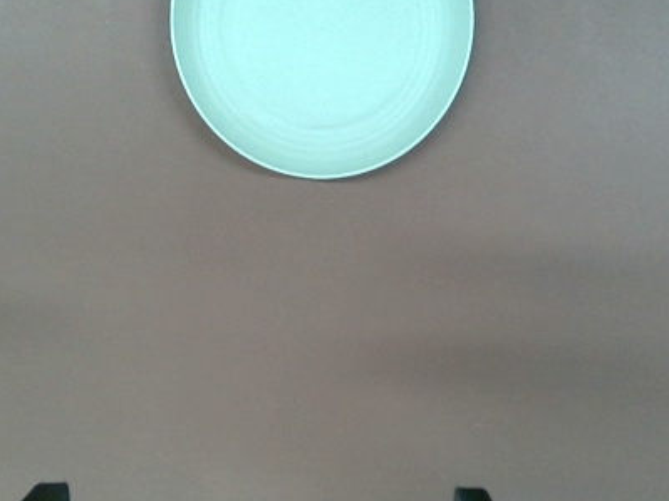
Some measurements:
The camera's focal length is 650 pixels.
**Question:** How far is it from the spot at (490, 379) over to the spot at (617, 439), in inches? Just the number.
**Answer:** 5.5

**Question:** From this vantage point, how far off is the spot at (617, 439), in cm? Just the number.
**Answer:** 60.5

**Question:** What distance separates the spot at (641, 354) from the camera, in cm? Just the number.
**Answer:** 58.4

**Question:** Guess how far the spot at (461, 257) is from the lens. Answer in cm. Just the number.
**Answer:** 55.4

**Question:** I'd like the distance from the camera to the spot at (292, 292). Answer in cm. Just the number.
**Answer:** 55.4

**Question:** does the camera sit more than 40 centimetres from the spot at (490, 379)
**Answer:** Yes.

